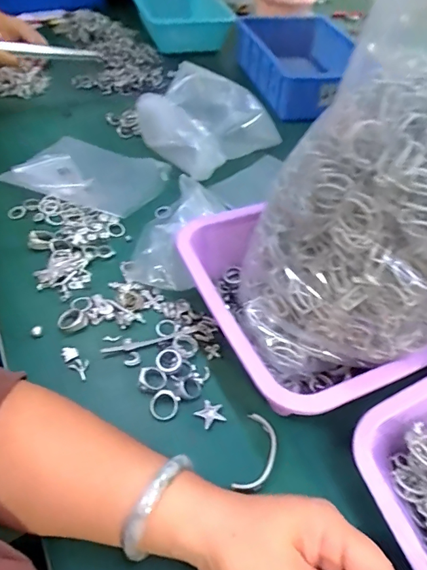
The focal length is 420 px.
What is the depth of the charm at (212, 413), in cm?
36.6
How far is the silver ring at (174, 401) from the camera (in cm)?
36.8
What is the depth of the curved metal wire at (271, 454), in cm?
35.2
